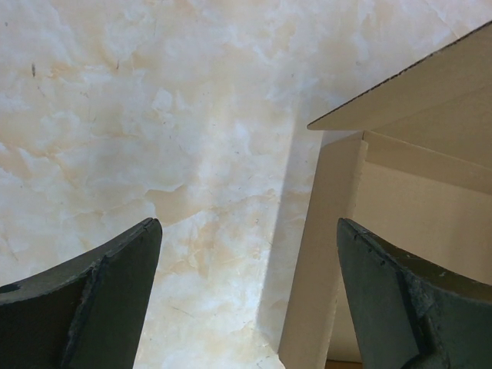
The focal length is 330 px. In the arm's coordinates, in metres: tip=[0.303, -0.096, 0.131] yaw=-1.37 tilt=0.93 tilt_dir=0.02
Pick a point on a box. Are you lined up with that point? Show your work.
Box: at (444, 176)
Spot straight below the gripper: (211, 215)
Gap right in the picture ≈ 0.205 m
Gap up in the picture ≈ 0.034 m
Picture right, in the arm's axes = (cos(yaw), sin(yaw)) = (cos(-1.37), sin(-1.37)) = (0.199, -0.980)
Picture up, in the arm's axes = (-sin(yaw), cos(yaw)) = (0.980, 0.199)
Move = gap right · picture right + gap up · picture up = 0.205 · (0.199, -0.980) + 0.034 · (0.980, 0.199) = (0.074, -0.194) m
New position = tip + move = (0.303, -0.096) + (0.074, -0.194) = (0.377, -0.290) m
Length of the move = √(0.074² + (-0.194)²) = 0.208 m
Lined up (within 0.02 m)? 0.208 ≥ 0.02, so no
